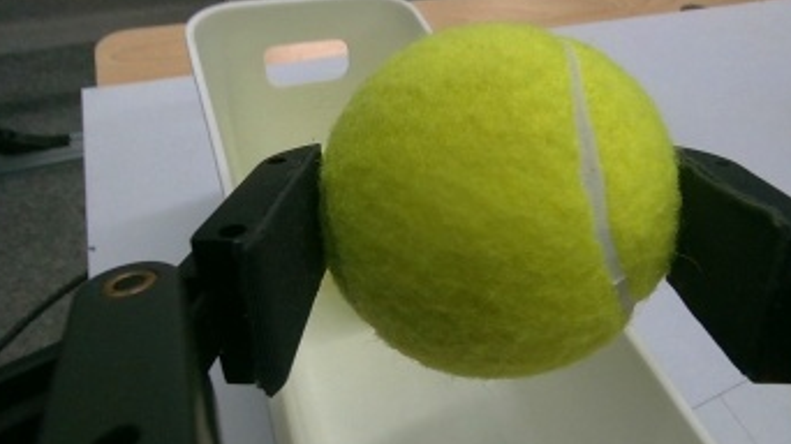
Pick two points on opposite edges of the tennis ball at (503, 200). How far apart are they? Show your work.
Real size ~ 6.7 cm
Edges: (322, 200), (678, 200)
Size in the image = 678 - 322 = 356 px
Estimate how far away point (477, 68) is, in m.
0.08
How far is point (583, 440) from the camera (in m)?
0.17
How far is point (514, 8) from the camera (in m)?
0.48
